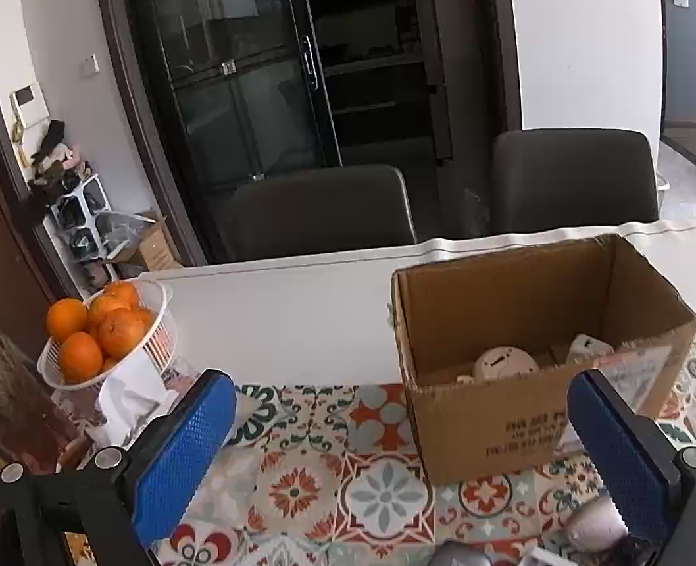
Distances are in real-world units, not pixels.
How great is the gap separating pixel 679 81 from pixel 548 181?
3377 millimetres

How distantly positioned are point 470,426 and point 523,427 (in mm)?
45

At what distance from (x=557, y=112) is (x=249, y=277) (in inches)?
47.86

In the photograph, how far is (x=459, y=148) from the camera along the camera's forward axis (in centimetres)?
160.6

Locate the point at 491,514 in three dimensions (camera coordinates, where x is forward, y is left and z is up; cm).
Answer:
(30.5, -12.1, -21.2)

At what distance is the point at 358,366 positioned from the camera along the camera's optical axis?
1.632ft

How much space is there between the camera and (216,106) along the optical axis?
153.7 cm

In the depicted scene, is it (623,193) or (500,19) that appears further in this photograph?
(500,19)

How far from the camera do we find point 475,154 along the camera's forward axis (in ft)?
5.26

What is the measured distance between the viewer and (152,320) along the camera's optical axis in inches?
22.50

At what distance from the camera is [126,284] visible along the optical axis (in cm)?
63.9

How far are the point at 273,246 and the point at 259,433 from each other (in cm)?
43.9

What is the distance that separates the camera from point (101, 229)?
1691 mm

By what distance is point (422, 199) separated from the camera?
2436 millimetres

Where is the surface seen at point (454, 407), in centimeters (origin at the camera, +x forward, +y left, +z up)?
(25.9, -7.0, -8.5)

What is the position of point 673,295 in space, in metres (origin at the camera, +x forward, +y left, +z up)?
(0.254, -0.265, -0.015)

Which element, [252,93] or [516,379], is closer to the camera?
[516,379]

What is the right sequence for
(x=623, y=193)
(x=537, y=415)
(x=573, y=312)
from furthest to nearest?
(x=623, y=193)
(x=573, y=312)
(x=537, y=415)

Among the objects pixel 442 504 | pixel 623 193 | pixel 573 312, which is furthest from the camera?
pixel 623 193

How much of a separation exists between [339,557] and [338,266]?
0.47 metres

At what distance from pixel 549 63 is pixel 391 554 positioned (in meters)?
1.45

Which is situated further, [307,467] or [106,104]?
[106,104]

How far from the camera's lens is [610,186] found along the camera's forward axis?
2.324 ft
